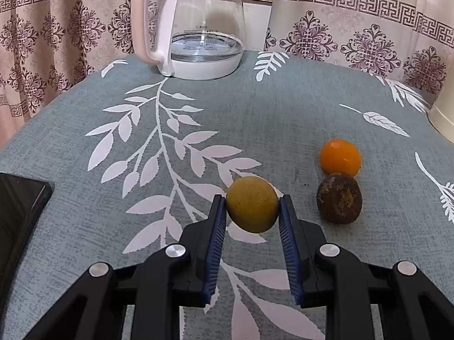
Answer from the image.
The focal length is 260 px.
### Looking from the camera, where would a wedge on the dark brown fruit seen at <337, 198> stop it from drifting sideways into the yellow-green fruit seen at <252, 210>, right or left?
Left.

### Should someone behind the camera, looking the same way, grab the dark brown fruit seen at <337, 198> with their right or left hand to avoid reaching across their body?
Right.

